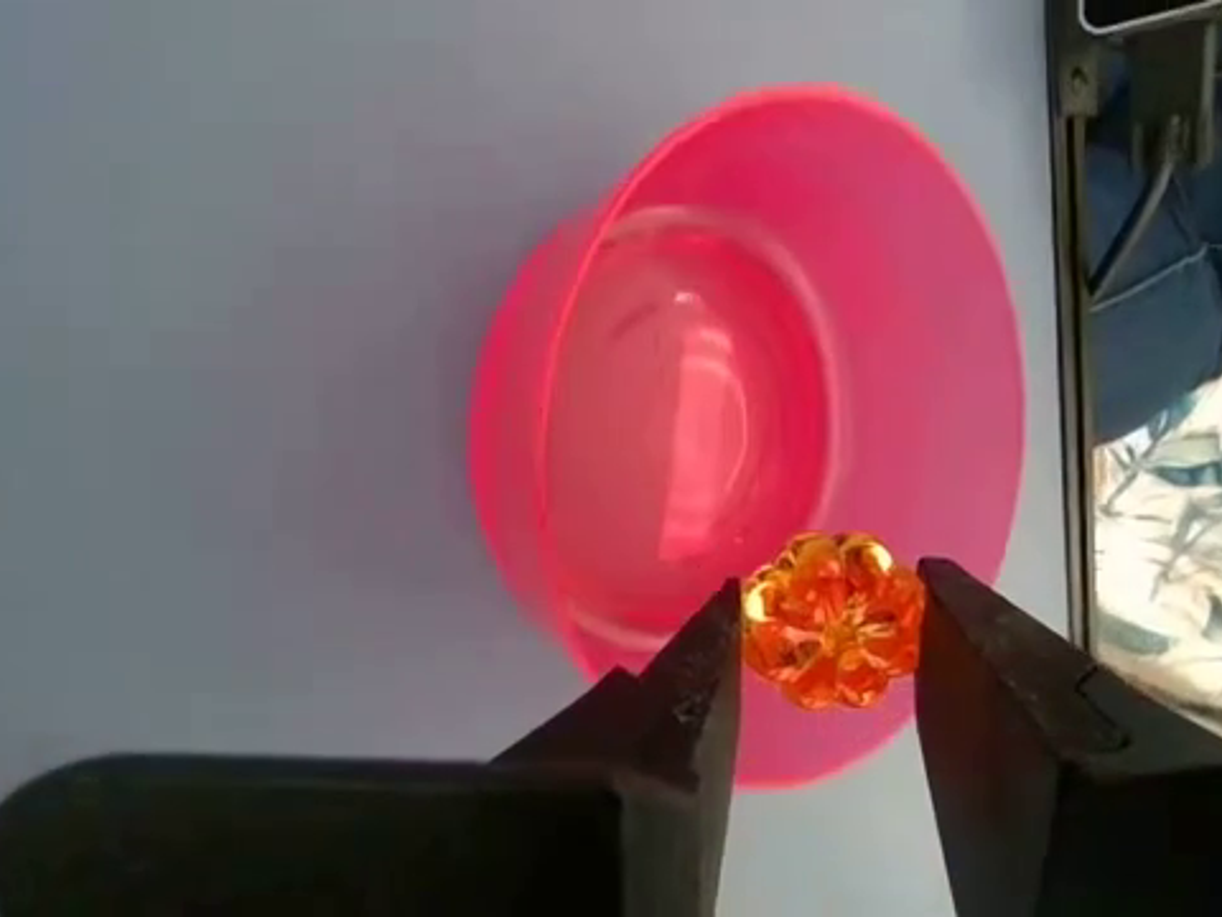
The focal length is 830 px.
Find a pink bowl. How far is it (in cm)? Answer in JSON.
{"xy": [747, 390], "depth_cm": 18.3}
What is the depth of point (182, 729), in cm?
12.0
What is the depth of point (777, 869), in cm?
20.7
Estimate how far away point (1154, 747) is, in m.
0.061
